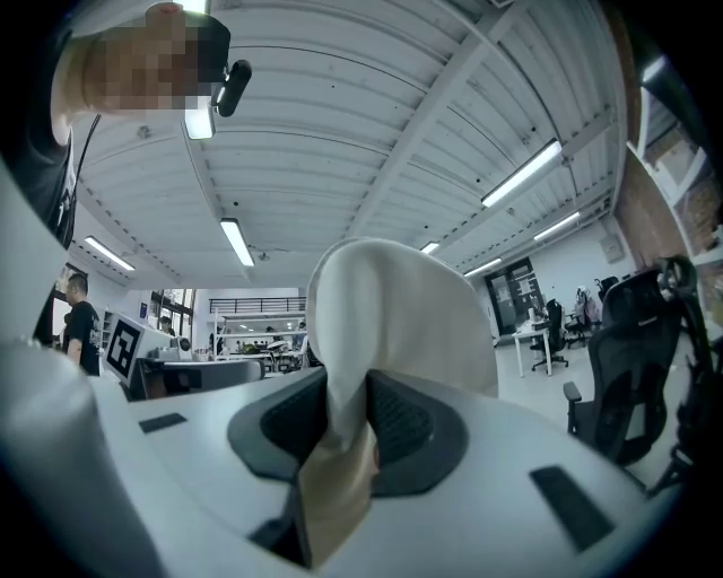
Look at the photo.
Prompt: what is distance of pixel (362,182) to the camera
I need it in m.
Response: Approximately 1.82 metres.

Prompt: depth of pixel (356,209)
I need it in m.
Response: Approximately 2.26 metres.

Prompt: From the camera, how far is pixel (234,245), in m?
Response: Approximately 2.02 metres.

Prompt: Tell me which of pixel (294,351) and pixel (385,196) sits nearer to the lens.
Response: Pixel (385,196).

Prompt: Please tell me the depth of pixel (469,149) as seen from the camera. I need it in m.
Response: Approximately 1.36 metres.

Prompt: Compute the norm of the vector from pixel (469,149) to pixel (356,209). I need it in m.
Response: Approximately 1.61 metres.

